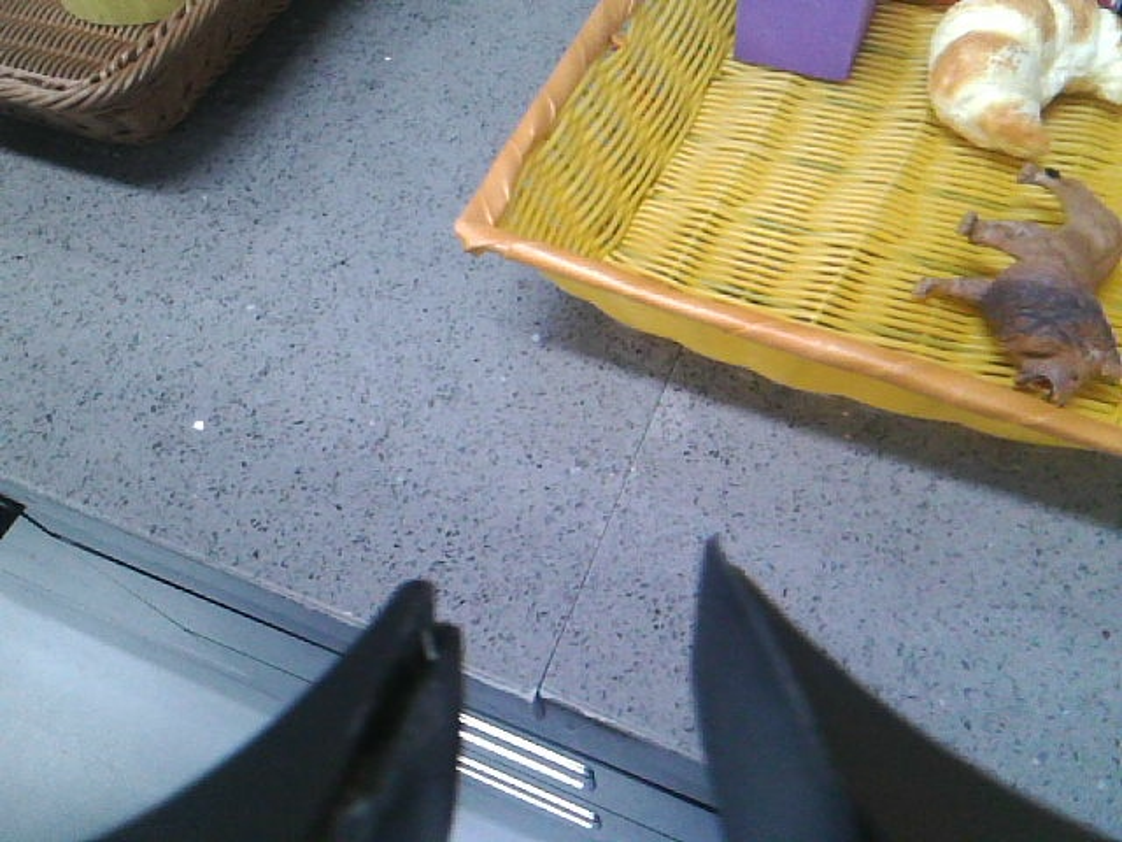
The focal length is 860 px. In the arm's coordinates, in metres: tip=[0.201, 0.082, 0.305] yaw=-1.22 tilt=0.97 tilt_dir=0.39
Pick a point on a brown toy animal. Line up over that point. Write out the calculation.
Brown toy animal: at (1042, 290)
Spot straight below the gripper: below the image
Error right in the image ≈ 0.168 m
Error up in the image ≈ 0.176 m
Image right, in the arm's axes = (cos(yaw), sin(yaw)) = (cos(-1.22), sin(-1.22)) = (0.344, -0.939)
Image up, in the arm's axes = (-sin(yaw), cos(yaw)) = (0.939, 0.344)
Move = error right × image right + error up × image up = 0.168 × (0.344, -0.939) + 0.176 × (0.939, 0.344) = (0.223, -0.097) m
Target = tip + move = (0.201, 0.082) + (0.223, -0.097) = (0.424, -0.015) m
Length of the move = √(0.223² + (-0.097)²) = 0.243 m
Lined up before the move (within 0.02 m)? 0.243 ≥ 0.02, so no
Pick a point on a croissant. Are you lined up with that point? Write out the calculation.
Croissant: at (1017, 69)
Spot straight below the gripper: below the image
Error right in the image ≈ 0.193 m
Error up in the image ≈ 0.298 m
Image right, in the arm's axes = (cos(yaw), sin(yaw)) = (cos(-1.22), sin(-1.22)) = (0.344, -0.939)
Image up, in the arm's axes = (-sin(yaw), cos(yaw)) = (0.939, 0.344)
Move = error right × image right + error up × image up = 0.193 × (0.344, -0.939) + 0.298 × (0.939, 0.344) = (0.346, -0.079) m
Target = tip + move = (0.201, 0.082) + (0.346, -0.079) = (0.547, 0.003) m
Length of the move = √(0.346² + (-0.079)²) = 0.355 m
Lined up (within 0.02 m)? 0.355 ≥ 0.02, so no
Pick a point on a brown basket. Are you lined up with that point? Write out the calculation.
Brown basket: at (125, 72)
Spot straight below the gripper: below the image
Error right in the image ≈ -0.201 m
Error up in the image ≈ 0.301 m
Image right, in the arm's axes = (cos(yaw), sin(yaw)) = (cos(-1.22), sin(-1.22)) = (0.344, -0.939)
Image up, in the arm's axes = (-sin(yaw), cos(yaw)) = (0.939, 0.344)
Move = error right × image right + error up × image up = -0.201 × (0.344, -0.939) + 0.301 × (0.939, 0.344) = (0.213, 0.292) m
Target = tip + move = (0.201, 0.082) + (0.213, 0.292) = (0.414, 0.374) m
Length of the move = √(0.213² + 0.292²) = 0.361 m
Lined up (within 0.02 m)? 0.361 ≥ 0.02, so no
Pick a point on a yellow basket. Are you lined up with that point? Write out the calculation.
Yellow basket: at (702, 314)
Spot straight below the gripper: below the image
Error right in the image ≈ 0.039 m
Error up in the image ≈ 0.147 m
Image right, in the arm's axes = (cos(yaw), sin(yaw)) = (cos(-1.22), sin(-1.22)) = (0.344, -0.939)
Image up, in the arm's axes = (-sin(yaw), cos(yaw)) = (0.939, 0.344)
Move = error right × image right + error up × image up = 0.039 × (0.344, -0.939) + 0.147 × (0.939, 0.344) = (0.151, 0.014) m
Target = tip + move = (0.201, 0.082) + (0.151, 0.014) = (0.352, 0.096) m
Length of the move = √(0.151² + 0.014²) = 0.152 m
Lined up (within 0.02 m)? 0.152 ≥ 0.02, so no
